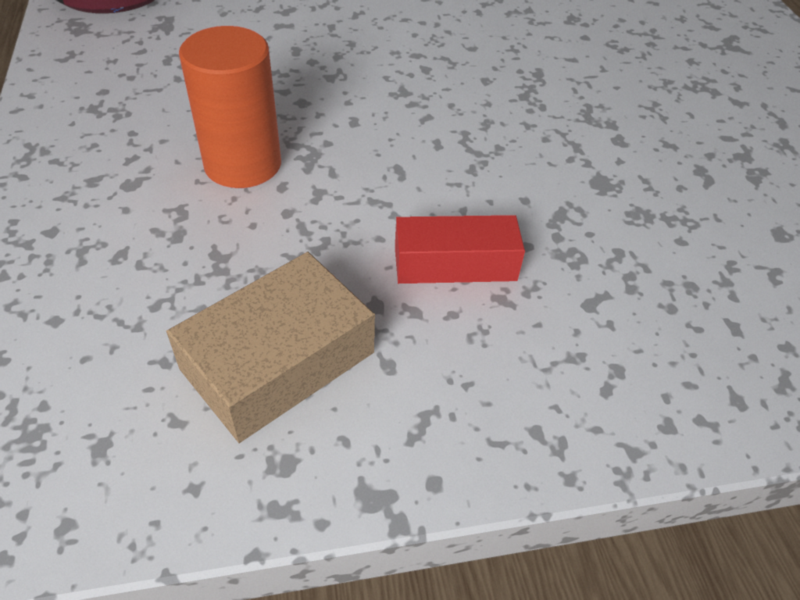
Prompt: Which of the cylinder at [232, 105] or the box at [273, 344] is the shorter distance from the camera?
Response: The box

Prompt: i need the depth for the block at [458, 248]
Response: Roughly 29.7 cm

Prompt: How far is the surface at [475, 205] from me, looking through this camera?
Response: Roughly 34.5 cm

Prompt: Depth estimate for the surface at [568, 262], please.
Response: Roughly 32.2 cm

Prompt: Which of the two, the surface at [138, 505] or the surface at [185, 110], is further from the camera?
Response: The surface at [185, 110]

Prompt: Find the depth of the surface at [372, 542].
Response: Roughly 23.6 cm

